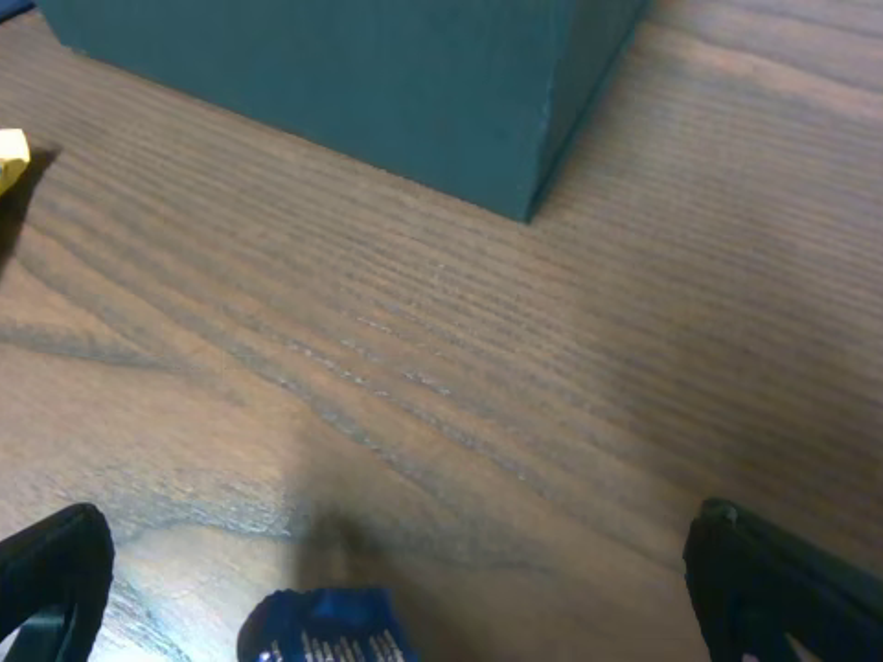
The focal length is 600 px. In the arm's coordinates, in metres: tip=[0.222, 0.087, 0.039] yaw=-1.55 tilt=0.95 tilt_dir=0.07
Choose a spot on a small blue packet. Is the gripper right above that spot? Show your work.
Small blue packet: pixel (332, 624)
Going straight down, the gripper lands at: (408, 585)
Offset right in the picture ≈ -0.015 m
Offset up in the picture ≈ -0.010 m
Picture right, in the arm's axes = (cos(yaw), sin(yaw)) = (cos(-1.55), sin(-1.55)) = (0.021, -1.000)
Picture up, in the arm's axes = (-sin(yaw), cos(yaw)) = (1.000, 0.021)
Move = offset right × picture right + offset up × picture up = -0.015 × (0.021, -1.000) + (-0.010) × (1.000, 0.021) = (-0.010, 0.015) m
Goal = tip + move = (0.222, 0.087) + (-0.010, 0.015) = (0.212, 0.102) m
Length of the move = √((-0.010)² + 0.015²) = 0.018 m
Lined up (within 0.02 m)? 0.018 < 0.02, so yes
